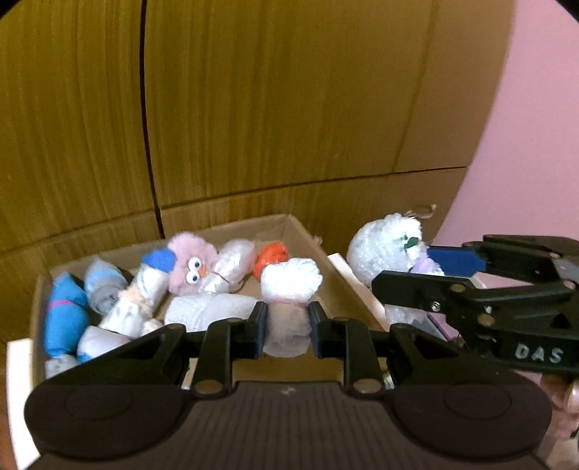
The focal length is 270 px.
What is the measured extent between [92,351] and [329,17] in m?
0.34

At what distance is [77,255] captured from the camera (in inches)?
8.32

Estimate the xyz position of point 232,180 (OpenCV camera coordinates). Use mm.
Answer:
(-62, -63, 261)

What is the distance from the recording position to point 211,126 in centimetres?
21.3

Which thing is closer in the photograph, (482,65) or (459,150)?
(482,65)

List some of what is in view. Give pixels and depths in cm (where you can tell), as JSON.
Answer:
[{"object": "orange ball", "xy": [271, 256]}, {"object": "pink fuzzy toy", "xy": [190, 262], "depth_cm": 24.2}]

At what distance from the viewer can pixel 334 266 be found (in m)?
0.27

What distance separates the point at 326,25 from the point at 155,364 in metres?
0.27

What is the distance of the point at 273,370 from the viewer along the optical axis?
217mm

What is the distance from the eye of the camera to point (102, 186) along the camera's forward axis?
0.19m

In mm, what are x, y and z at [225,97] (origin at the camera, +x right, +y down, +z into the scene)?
(-58, -124, 200)

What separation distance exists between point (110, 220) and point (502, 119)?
0.68 meters

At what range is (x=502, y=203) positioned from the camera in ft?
1.52

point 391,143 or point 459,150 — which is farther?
point 459,150

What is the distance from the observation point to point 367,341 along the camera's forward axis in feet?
0.27

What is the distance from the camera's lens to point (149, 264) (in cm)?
22.7

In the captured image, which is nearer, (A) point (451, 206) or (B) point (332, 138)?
(B) point (332, 138)

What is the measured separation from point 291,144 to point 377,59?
5.53 inches
